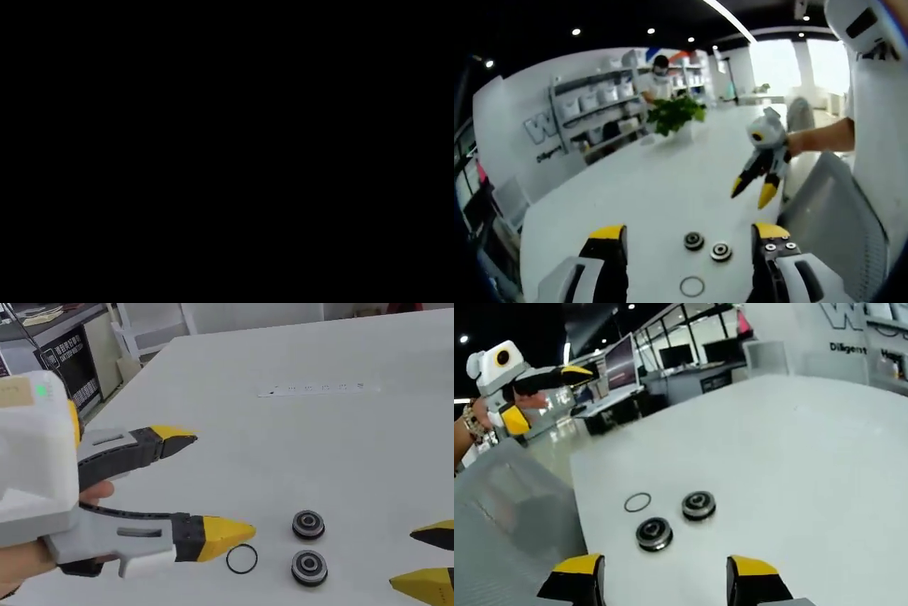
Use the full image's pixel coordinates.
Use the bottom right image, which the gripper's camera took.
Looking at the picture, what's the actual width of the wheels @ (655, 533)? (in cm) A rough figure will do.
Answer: About 4 centimetres, judging by the image.
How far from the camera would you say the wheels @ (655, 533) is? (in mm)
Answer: The camera is 210 millimetres from the wheels @ (655, 533).
